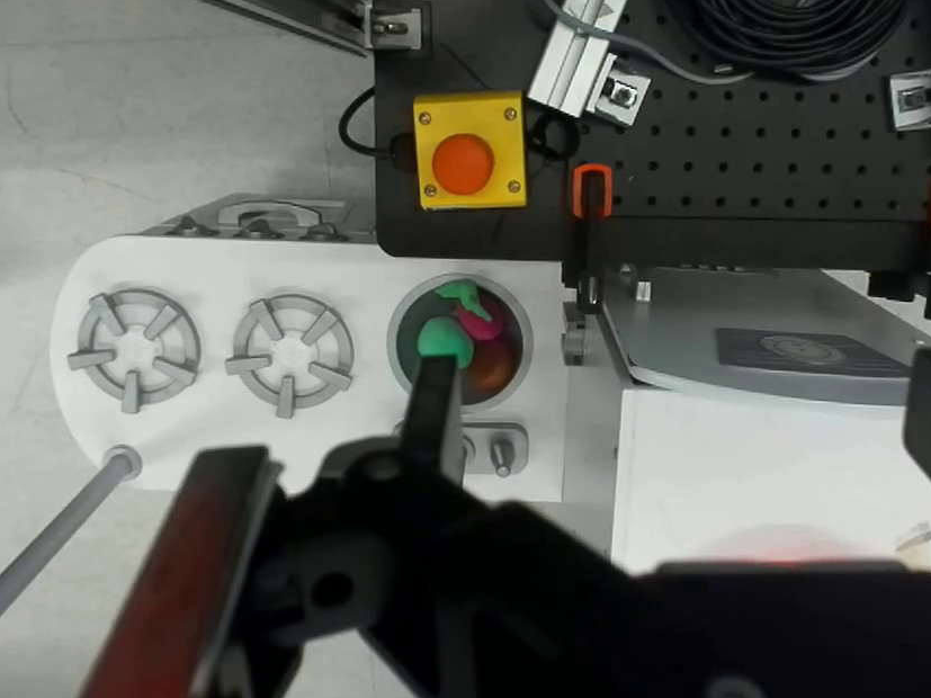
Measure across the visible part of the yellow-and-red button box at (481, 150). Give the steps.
Physical span ≈ 7.3 cm
Edge pixels: (416, 154), (524, 148)
Span in pixels = √((524 - 416)² + (154 - 148)²) = 108 px
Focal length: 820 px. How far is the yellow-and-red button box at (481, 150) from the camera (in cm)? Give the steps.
Distance = focal length · physical span / span in pixels = 820 · 7.3 / 108 = 55.4 cm
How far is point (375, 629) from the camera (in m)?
0.12
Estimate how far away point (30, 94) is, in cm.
132.1
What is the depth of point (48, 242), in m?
1.38
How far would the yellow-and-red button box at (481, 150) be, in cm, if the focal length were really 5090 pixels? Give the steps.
Distance = focal length · physical span / span in pixels = 5090 · 7.3 / 108 = 344.0 cm
